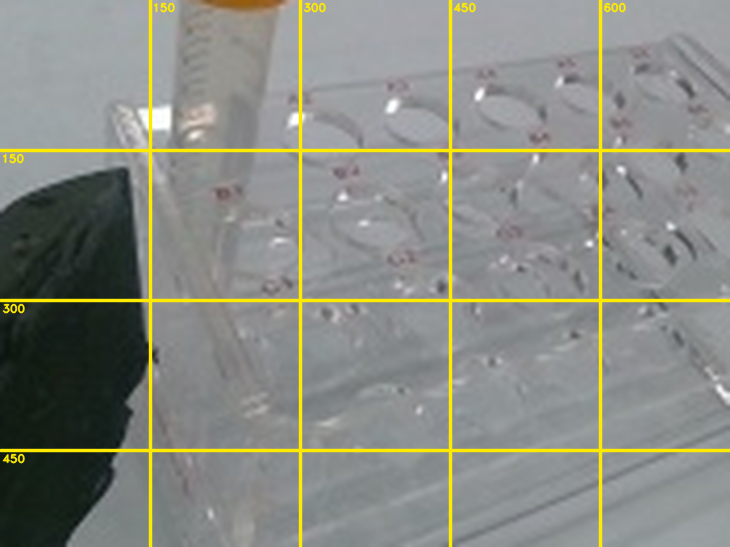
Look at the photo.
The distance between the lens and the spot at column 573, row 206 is 18.7 cm.
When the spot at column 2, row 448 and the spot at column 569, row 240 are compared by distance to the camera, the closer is the spot at column 2, row 448.
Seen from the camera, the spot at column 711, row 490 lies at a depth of 23.1 cm.
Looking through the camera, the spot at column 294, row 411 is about 14.1 cm away.
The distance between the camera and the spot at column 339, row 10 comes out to 35.1 cm.
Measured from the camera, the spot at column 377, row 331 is 15.7 cm away.
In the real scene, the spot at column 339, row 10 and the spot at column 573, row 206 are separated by 19.4 cm, point to point.
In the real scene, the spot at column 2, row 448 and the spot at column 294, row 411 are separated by 6.9 cm, point to point.
